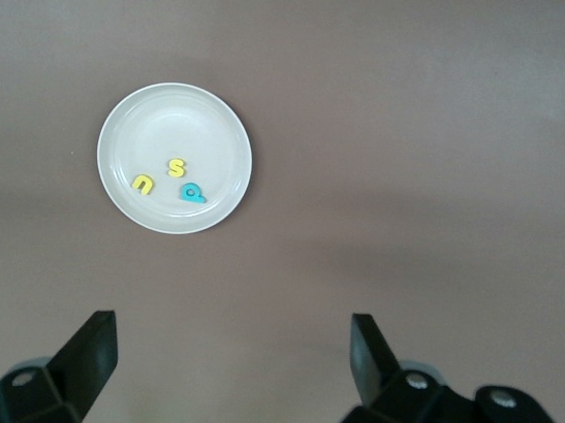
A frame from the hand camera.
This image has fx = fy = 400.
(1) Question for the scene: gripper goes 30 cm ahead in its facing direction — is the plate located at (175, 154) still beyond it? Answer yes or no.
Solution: yes
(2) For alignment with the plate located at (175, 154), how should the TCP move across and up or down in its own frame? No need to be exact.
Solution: 10 cm left and 5 cm up
